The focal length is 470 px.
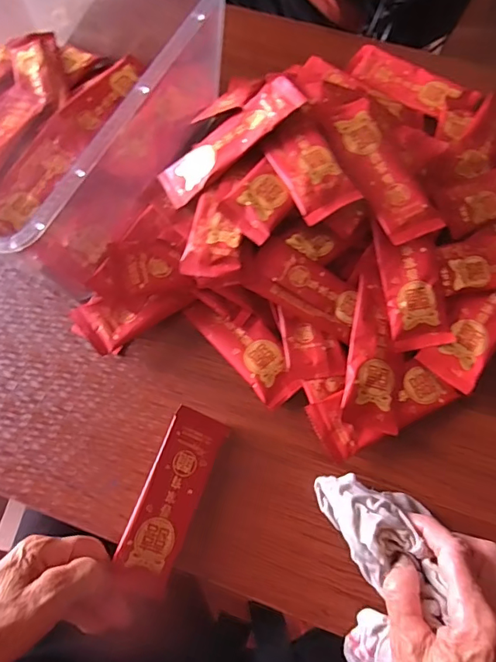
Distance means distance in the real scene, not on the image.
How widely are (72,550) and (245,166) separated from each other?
0.319 m

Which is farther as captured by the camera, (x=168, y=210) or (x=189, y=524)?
(x=168, y=210)

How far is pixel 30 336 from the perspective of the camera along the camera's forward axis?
1.369 ft

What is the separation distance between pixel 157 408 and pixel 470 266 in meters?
0.286

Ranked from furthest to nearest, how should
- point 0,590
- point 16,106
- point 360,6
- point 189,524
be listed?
point 360,6 > point 16,106 > point 189,524 > point 0,590

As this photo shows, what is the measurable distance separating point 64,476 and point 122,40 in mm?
458

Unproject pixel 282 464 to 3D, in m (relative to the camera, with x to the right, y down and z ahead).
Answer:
(0.027, 0.106, 0.373)

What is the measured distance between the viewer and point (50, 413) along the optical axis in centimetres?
39.2

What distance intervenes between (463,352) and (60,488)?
1.124 ft

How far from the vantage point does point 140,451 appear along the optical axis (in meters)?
0.380

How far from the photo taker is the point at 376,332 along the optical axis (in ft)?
1.266

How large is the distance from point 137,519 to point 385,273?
0.894 ft

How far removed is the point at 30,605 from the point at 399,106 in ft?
1.693

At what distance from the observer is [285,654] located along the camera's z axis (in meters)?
0.403

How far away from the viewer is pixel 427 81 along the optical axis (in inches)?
19.64

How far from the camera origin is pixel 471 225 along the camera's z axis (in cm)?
41.8

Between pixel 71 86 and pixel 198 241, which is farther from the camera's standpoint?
pixel 71 86

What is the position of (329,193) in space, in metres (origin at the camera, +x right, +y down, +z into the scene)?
(0.065, -0.109, 0.371)

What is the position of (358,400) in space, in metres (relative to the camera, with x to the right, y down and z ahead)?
(0.087, 0.054, 0.367)

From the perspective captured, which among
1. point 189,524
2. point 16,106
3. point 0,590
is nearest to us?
point 0,590

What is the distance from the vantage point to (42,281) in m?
0.433

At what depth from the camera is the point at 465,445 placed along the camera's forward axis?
38.6cm

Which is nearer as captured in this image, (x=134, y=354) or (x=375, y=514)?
(x=375, y=514)
